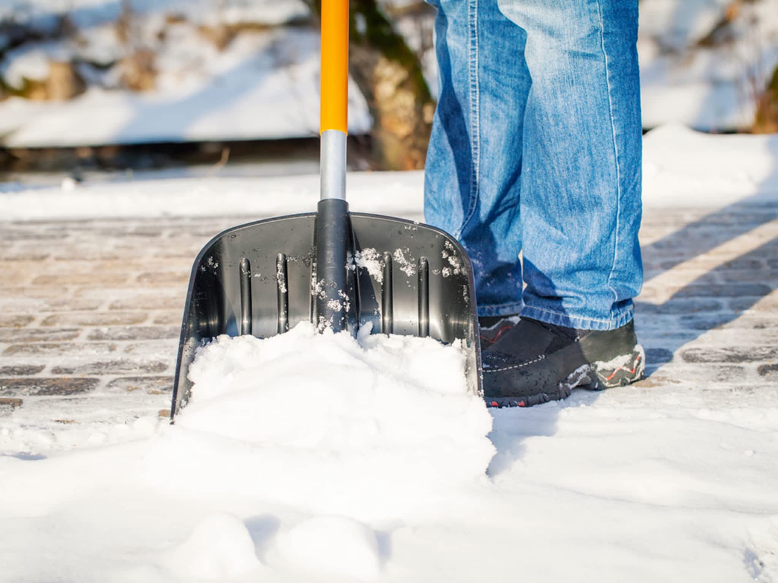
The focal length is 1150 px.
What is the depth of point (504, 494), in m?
1.22
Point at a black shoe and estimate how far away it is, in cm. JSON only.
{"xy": [558, 361], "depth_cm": 149.6}
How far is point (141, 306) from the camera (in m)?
1.93
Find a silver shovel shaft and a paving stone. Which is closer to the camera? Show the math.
Silver shovel shaft: at (333, 164), depth ≈ 144.1 cm
Paving stone: at (112, 367), depth ≈ 165.9 cm
Depths: 144.1 < 165.9
Closer: silver shovel shaft
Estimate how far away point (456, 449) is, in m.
1.22
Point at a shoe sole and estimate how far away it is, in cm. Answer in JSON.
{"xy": [586, 380], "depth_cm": 151.5}
